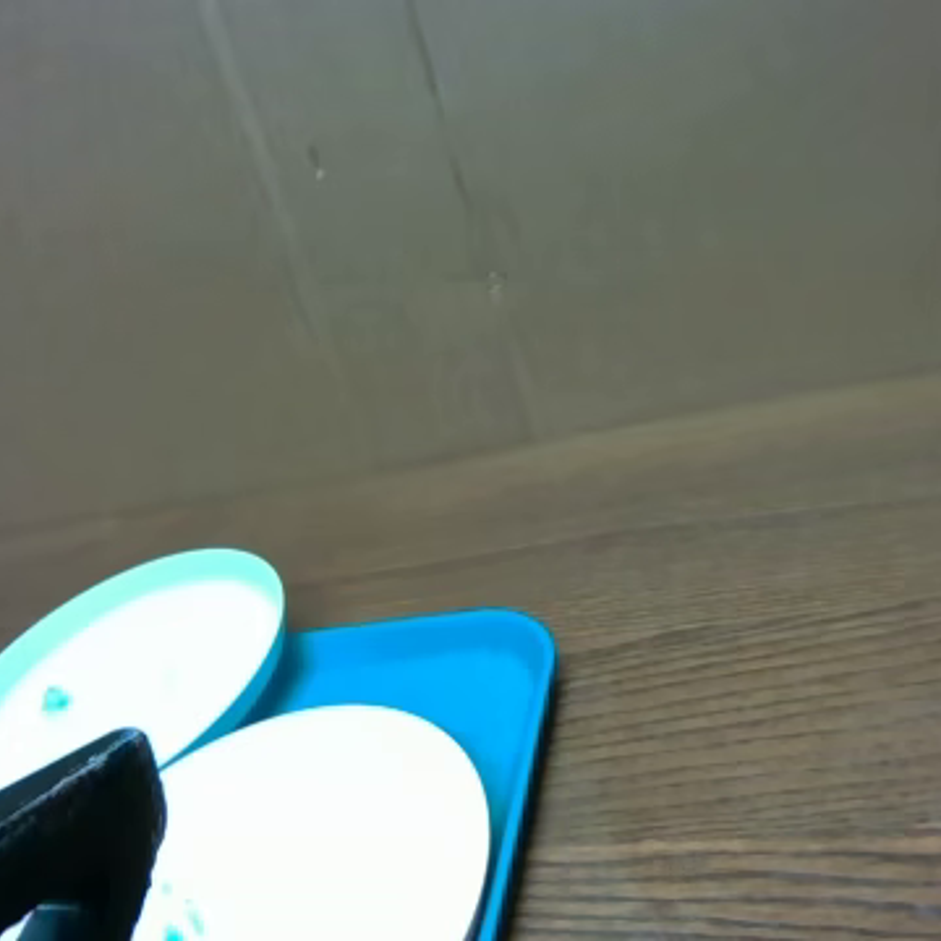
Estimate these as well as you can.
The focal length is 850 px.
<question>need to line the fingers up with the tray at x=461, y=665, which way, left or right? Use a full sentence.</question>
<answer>Compared with the jaws, the tray at x=461, y=665 is off to the left.</answer>
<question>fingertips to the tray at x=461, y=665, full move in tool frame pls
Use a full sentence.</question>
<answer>In the end effector's own frame, reaching the tray at x=461, y=665 takes a move of 0.052 m left, 0.194 m down and 0.271 m forward.</answer>
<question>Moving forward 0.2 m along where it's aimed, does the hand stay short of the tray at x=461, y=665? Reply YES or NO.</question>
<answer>YES</answer>
